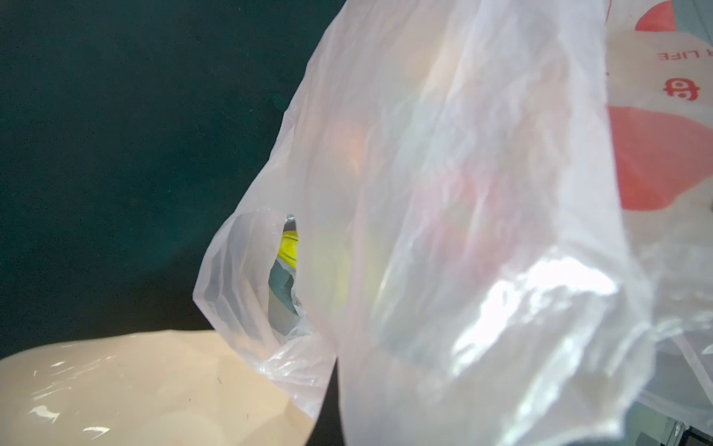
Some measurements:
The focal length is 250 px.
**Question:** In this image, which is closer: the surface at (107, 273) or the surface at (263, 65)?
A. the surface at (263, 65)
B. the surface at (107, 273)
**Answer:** B

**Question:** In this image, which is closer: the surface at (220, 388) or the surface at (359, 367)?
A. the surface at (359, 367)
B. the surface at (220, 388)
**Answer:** A

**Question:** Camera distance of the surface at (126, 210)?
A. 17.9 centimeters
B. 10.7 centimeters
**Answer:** A

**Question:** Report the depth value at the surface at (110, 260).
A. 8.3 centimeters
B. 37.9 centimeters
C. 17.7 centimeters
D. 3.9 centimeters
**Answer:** C

